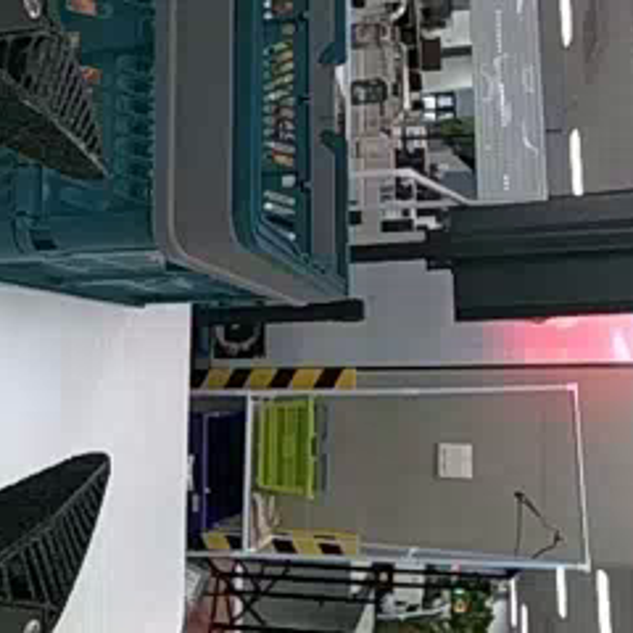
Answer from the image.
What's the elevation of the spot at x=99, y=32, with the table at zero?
~136 mm
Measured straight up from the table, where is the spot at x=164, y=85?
~186 mm
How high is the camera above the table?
~336 mm
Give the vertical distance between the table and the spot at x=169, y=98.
~188 mm
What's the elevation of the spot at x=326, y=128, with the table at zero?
~211 mm
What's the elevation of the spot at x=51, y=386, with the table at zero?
~0 mm
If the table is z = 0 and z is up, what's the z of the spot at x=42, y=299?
~0 mm
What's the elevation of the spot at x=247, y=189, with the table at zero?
~233 mm
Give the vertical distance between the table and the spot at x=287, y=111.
~166 mm
